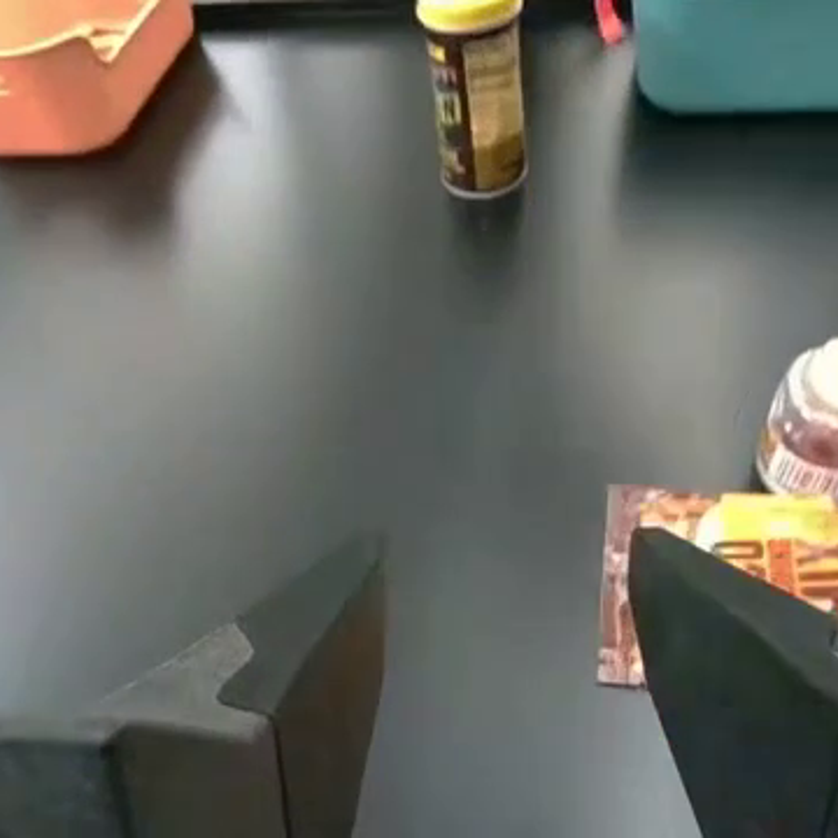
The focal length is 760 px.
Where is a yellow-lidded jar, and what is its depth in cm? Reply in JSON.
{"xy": [473, 94], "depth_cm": 37.8}
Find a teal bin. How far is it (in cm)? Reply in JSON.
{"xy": [808, 47], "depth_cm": 39.2}
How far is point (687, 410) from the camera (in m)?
0.322
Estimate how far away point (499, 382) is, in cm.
34.4
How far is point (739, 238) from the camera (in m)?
0.381
